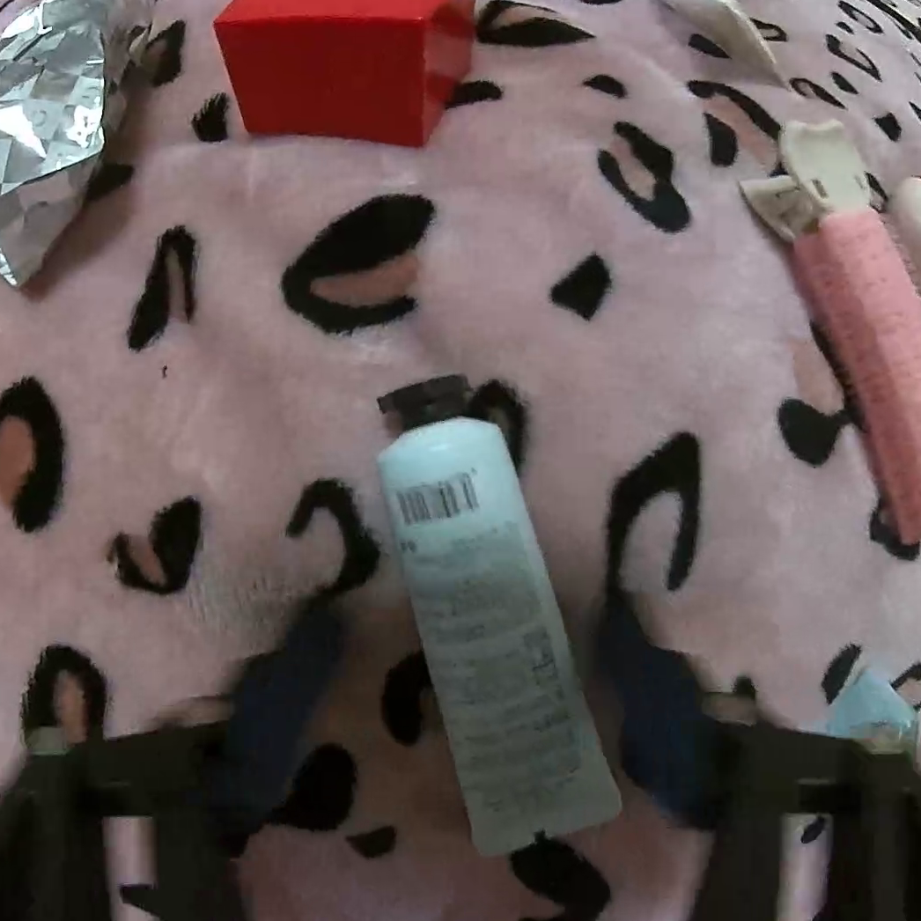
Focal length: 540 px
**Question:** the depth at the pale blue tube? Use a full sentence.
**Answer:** From the lens, the pale blue tube is about 95 mm away.

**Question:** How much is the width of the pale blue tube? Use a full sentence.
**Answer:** The breadth of the pale blue tube is about 27 mm.

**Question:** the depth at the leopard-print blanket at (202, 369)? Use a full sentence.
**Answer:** The distance from the camera to the leopard-print blanket is 102 mm.

